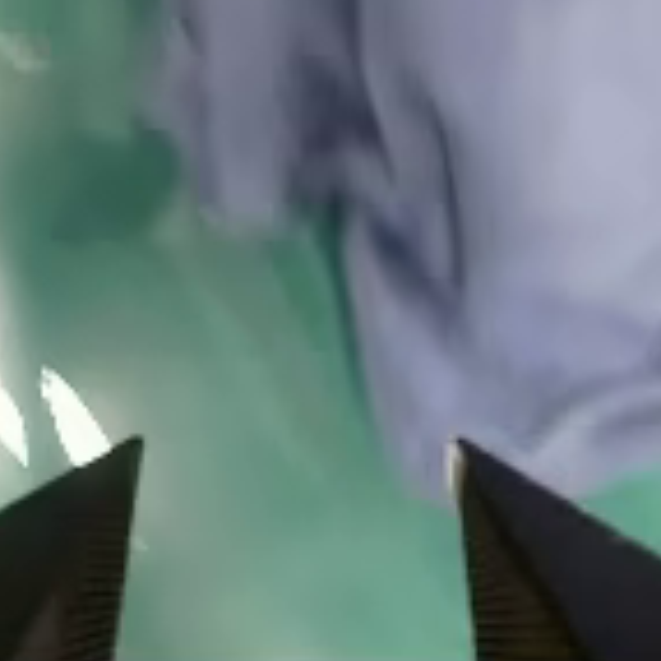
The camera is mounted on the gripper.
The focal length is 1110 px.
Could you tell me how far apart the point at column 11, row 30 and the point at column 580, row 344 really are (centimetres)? 17.4 centimetres
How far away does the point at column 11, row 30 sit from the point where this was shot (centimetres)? 26.4 centimetres
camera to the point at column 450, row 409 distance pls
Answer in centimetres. 31.0 centimetres
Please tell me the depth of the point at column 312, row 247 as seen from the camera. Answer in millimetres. 302 millimetres
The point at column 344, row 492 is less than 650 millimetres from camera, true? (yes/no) Yes
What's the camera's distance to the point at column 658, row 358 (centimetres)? 32.8 centimetres
